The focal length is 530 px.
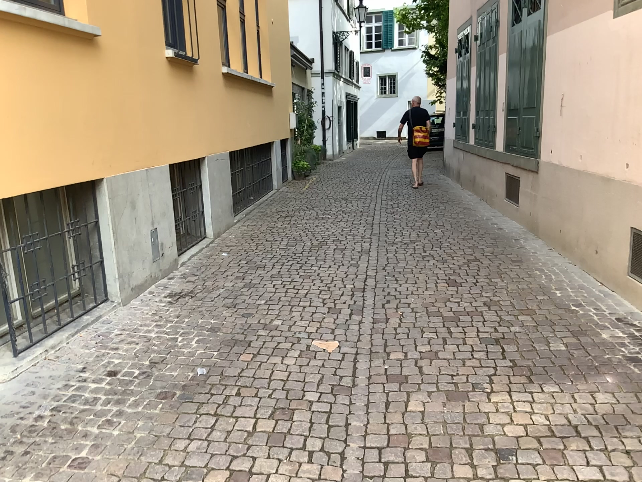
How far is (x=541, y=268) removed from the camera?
16.1ft

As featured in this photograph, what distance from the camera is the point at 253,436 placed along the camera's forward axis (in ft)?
8.43

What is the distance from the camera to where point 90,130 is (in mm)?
3852

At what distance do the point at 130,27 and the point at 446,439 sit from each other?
12.8 feet

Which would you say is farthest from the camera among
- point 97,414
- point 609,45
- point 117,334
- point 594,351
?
point 609,45

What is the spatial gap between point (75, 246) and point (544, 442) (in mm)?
3319

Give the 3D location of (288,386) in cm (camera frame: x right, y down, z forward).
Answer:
(-16, 83, 305)

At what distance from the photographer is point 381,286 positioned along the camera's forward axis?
4.75 metres

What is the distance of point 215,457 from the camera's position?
7.93ft

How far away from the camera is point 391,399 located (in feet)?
9.48

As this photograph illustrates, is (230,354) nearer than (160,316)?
Yes

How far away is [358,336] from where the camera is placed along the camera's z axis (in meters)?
3.71

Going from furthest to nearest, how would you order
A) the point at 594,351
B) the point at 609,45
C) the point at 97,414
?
1. the point at 609,45
2. the point at 594,351
3. the point at 97,414

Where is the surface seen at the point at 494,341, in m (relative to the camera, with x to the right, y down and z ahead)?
(1.16, 0.65, 3.49)

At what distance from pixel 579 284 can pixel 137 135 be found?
12.8 ft

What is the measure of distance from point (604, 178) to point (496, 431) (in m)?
2.68

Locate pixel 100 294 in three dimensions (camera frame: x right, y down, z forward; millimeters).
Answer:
(-1717, 418, 4258)

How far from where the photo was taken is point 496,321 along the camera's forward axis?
380cm

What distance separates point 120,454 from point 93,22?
3.00 m

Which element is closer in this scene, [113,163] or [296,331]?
[296,331]

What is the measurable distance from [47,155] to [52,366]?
132 centimetres

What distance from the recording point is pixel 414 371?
3.18 metres

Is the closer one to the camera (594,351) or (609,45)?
(594,351)
